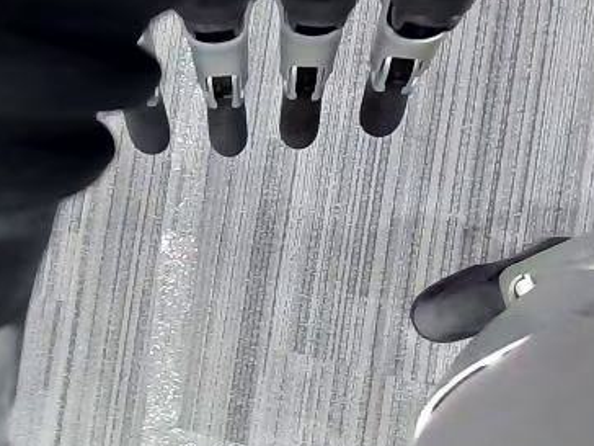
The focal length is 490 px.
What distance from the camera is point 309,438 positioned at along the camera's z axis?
0.587 metres

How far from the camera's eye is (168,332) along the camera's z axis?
62.3 centimetres

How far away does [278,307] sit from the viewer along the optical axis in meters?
0.602

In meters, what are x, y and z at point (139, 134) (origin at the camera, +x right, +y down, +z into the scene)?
(-0.051, -0.029, 0.155)

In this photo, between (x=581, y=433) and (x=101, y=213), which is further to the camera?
(x=101, y=213)

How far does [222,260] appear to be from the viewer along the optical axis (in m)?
0.616

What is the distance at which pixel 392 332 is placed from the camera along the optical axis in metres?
0.581

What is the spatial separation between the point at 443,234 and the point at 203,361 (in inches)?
12.73

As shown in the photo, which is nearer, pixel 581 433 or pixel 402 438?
pixel 581 433

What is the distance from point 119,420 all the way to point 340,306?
0.332 meters

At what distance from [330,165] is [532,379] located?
17.20 inches

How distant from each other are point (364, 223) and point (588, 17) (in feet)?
1.051

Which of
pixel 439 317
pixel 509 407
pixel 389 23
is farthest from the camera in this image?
pixel 439 317

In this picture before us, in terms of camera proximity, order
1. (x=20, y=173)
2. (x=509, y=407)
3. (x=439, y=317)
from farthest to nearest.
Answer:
(x=439, y=317), (x=509, y=407), (x=20, y=173)

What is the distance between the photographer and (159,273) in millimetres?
630

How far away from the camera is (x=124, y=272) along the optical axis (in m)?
0.640

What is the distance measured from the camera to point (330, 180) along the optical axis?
0.603 m

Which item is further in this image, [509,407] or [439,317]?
[439,317]

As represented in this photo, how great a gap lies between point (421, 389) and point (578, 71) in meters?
0.381

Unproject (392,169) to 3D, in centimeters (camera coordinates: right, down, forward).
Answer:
(10.8, -6.2, 59.6)

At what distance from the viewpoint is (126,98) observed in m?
0.065

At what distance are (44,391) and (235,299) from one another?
0.318 m

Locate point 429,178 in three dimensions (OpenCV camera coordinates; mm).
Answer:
(147, -50, 591)
